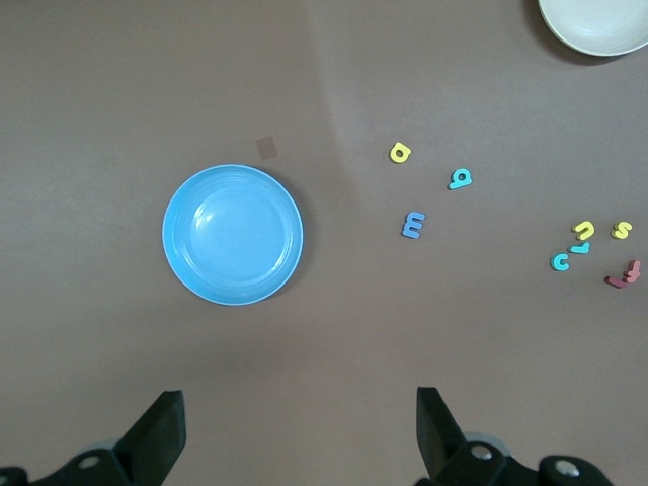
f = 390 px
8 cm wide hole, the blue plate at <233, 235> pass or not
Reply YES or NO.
NO

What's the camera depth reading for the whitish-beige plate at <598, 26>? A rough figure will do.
54 cm

